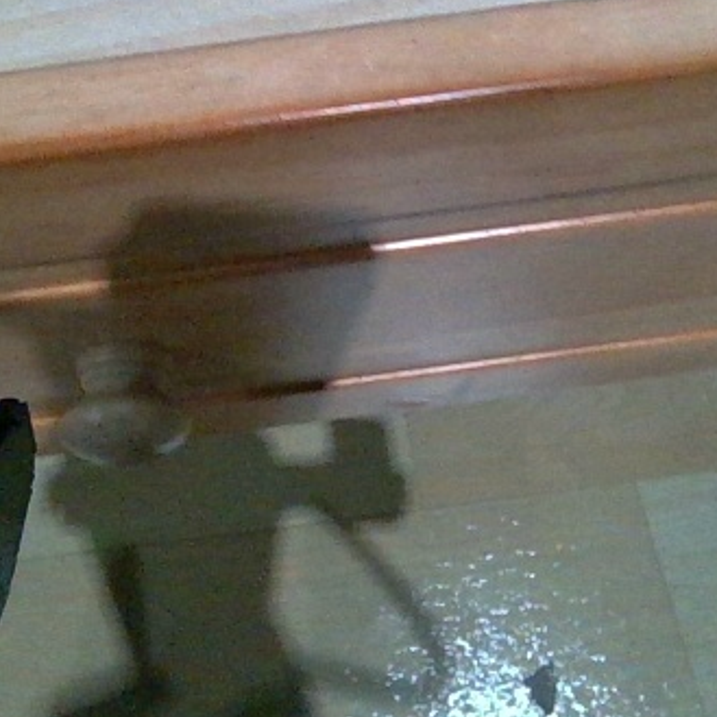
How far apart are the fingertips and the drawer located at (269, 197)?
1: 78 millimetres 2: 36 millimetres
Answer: 2
